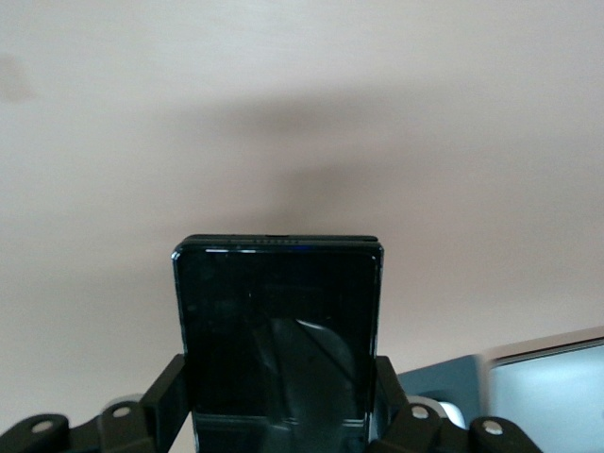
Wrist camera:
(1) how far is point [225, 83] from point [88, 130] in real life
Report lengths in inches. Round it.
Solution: Around 4 inches.
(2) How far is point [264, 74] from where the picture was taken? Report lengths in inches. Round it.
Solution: Around 11 inches.
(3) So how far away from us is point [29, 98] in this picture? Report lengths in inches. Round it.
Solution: Around 11 inches.
